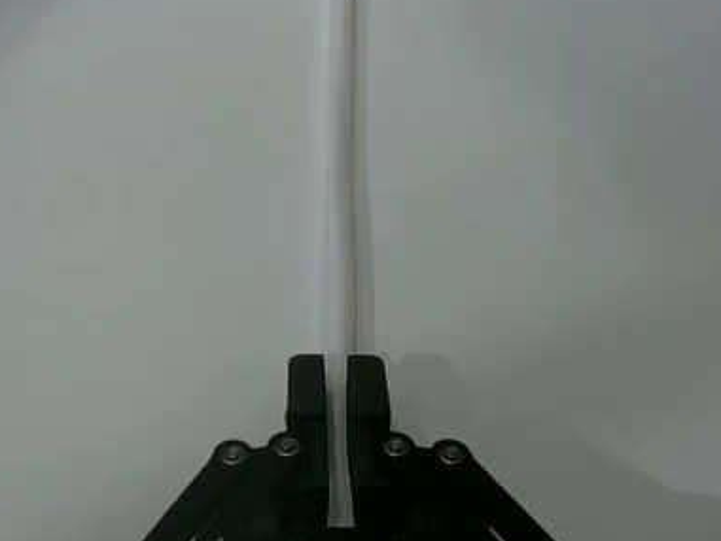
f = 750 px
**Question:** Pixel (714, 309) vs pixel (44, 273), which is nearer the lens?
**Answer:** pixel (44, 273)

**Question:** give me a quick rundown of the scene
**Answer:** A black two-jaw gripper comes in from the bottom edge, with a narrow gap between its jaws. A long pale strip or seam runs straight up from the jaws to the top of the frame. The rest is a plain greyish-white surface with some soft shadows.

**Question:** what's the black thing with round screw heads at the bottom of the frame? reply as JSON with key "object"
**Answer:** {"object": "gripper"}

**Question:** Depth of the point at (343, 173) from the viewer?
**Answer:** approx. 0.208 m

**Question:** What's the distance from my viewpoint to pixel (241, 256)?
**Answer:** approx. 0.190 m

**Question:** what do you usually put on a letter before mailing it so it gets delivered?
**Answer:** A postage stamp

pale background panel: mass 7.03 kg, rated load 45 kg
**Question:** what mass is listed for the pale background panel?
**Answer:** The pale background panel's mass is listed as 7.03 kg.

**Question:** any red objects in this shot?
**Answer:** No, there's nothing red in view.

